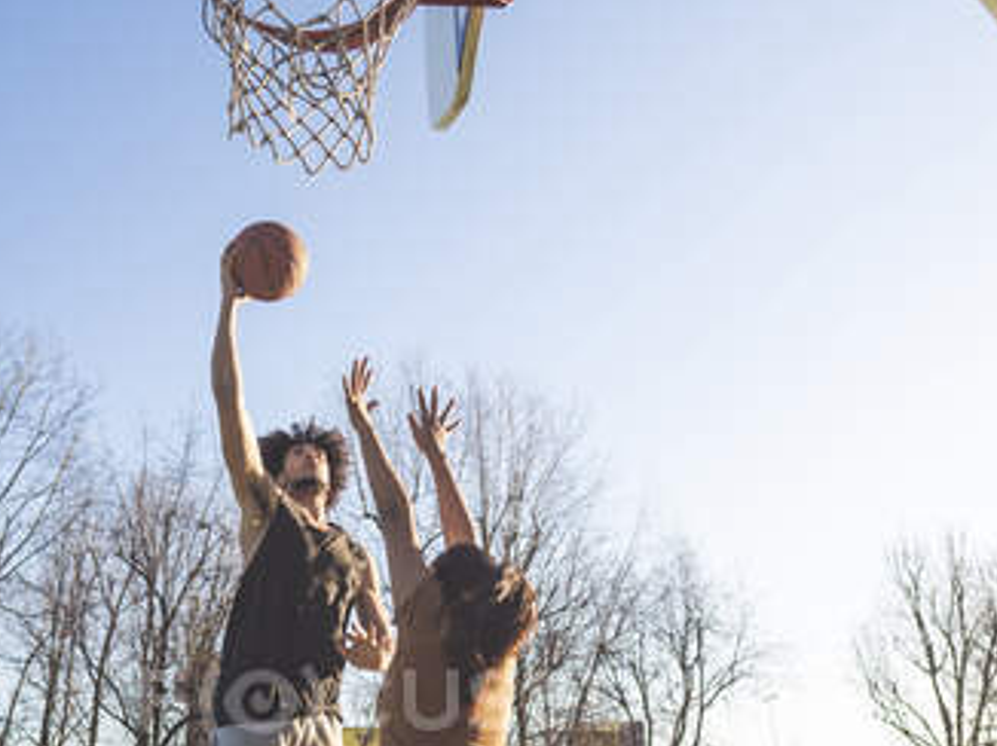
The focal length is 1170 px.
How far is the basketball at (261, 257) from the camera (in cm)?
341.9
